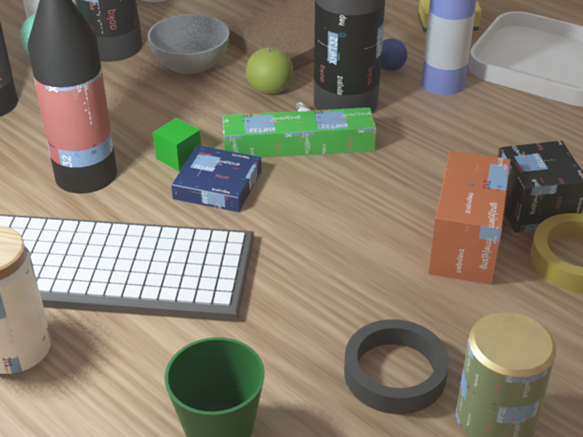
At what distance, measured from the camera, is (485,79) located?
133.4cm

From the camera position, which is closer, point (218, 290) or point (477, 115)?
point (218, 290)

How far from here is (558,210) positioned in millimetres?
1078

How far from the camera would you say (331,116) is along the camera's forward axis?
3.950ft

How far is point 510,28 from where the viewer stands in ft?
4.724

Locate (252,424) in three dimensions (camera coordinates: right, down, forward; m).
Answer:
(-0.035, 0.185, 0.852)

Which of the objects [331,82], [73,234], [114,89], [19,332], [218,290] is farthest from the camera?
[114,89]

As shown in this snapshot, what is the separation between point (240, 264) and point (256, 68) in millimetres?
349

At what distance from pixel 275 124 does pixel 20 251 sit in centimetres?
42.5

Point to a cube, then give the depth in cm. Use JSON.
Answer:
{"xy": [175, 143], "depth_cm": 115.4}

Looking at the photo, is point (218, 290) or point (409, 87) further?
point (409, 87)

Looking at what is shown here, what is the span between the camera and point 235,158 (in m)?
1.160

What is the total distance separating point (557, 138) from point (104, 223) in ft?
1.922

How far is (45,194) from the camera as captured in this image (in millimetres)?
1144

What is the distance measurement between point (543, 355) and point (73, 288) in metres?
0.483

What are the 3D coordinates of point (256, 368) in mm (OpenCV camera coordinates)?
(-31, 134, 848)

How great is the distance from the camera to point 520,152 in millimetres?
1096

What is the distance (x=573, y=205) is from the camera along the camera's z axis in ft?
3.529
